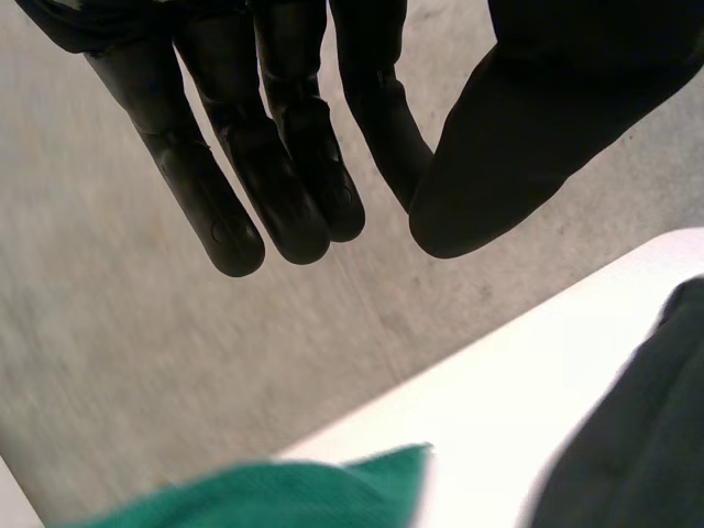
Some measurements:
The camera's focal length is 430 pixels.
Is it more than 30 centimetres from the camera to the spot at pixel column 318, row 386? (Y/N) Y
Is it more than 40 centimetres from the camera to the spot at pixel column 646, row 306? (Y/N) Y
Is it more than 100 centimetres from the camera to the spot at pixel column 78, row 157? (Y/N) N
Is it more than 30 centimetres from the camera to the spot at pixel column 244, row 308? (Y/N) Y
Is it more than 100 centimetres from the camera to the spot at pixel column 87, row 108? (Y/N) N
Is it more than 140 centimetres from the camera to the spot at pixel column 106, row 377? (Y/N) N
